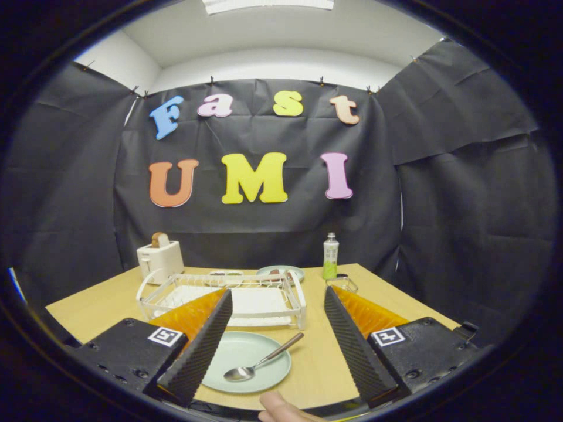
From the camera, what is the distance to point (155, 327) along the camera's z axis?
0.194 ft

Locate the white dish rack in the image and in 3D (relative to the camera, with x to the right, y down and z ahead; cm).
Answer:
(260, 300), at (-6.3, 31.1, 51.2)

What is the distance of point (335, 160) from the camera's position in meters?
1.026

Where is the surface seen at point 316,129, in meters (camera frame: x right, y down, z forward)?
(0.211, -0.570, 1.034)

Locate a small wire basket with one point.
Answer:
[343, 284]

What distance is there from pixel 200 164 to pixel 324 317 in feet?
3.266

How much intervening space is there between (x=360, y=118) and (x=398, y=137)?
0.963ft

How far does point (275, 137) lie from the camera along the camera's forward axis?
1012 mm

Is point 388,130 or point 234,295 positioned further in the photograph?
point 388,130

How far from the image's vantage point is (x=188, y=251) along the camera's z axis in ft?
3.049

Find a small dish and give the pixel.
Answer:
(223,274)

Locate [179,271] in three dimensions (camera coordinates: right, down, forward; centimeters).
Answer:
(-46.3, 31.1, 72.2)

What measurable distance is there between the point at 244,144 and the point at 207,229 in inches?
22.58

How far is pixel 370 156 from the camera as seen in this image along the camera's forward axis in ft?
3.419

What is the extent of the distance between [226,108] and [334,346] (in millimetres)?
1346

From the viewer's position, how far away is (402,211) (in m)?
0.999

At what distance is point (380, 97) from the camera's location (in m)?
1.007

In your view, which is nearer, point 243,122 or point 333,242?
point 333,242

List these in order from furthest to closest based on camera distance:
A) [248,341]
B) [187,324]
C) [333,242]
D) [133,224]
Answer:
1. [133,224]
2. [333,242]
3. [248,341]
4. [187,324]

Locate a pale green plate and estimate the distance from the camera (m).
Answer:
(246, 355), 0.248 m

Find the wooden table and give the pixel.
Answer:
(93, 305)

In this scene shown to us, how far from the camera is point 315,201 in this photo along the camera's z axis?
1007 mm

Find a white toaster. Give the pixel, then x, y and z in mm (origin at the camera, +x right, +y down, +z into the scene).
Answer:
(160,259), at (-452, 203, 577)
